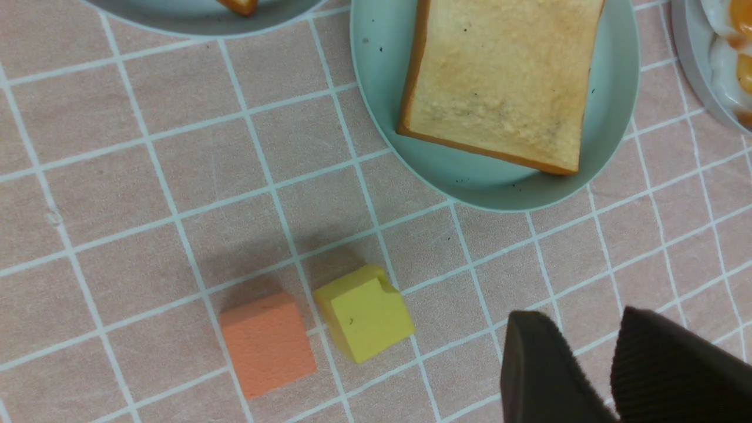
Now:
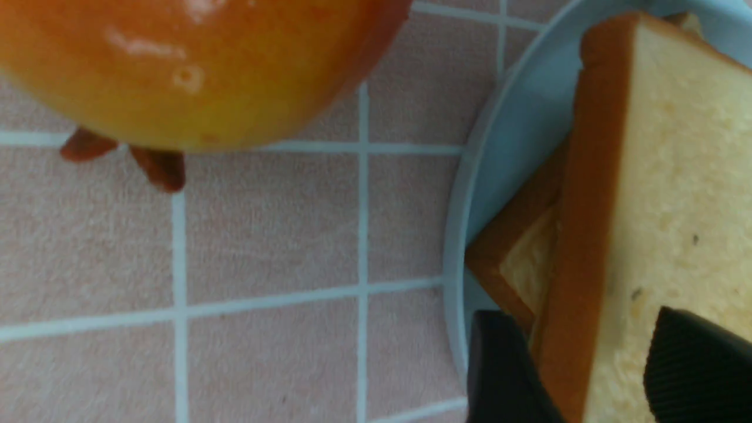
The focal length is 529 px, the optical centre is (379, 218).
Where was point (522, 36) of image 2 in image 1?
out of view
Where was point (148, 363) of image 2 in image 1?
out of view
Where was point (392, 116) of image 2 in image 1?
out of view
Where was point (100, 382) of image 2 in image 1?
out of view
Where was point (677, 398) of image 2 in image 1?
on the gripper
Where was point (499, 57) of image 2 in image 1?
out of view
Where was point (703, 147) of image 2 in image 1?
out of view
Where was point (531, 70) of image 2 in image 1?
out of view
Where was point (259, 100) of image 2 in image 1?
out of view
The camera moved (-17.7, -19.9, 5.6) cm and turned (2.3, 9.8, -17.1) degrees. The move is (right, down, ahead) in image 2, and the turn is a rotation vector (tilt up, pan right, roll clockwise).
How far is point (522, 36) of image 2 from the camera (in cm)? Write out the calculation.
Same point in image 1: out of view, so can't triangulate
Estimated depth ~ 16.9 cm
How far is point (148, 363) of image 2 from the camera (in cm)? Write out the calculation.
Same point in image 1: out of view, so can't triangulate
Estimated depth ~ 12.3 cm
